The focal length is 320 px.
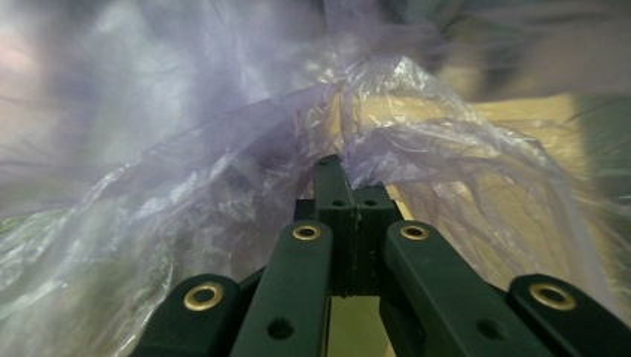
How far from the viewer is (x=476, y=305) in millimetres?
55

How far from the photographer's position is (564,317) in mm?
54

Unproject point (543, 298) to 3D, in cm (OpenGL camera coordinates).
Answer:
(4.1, -2.2, -5.8)

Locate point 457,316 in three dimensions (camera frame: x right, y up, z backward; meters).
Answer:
(0.024, -0.023, -0.054)

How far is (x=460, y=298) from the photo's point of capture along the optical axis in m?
0.058

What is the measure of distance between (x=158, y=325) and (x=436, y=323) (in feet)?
0.155

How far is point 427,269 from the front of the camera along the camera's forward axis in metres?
0.066

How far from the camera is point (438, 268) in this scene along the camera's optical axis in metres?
0.066

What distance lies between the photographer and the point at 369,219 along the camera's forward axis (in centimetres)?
8.3

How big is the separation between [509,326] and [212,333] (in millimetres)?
47

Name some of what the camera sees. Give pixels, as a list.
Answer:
- bag [415, 127]

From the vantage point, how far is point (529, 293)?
0.059m

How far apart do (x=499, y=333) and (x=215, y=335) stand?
1.77 inches

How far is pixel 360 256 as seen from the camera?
85 millimetres
